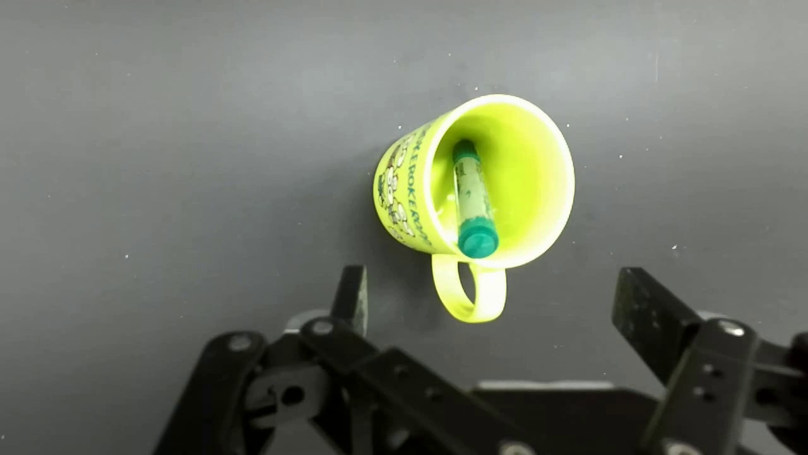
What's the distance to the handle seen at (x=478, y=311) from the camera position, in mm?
Approximately 253 mm
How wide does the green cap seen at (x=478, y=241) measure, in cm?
Approximately 1.8 cm
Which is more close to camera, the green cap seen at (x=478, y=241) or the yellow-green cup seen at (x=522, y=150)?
The green cap
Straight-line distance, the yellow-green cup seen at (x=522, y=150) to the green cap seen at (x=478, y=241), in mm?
Approximately 82 mm
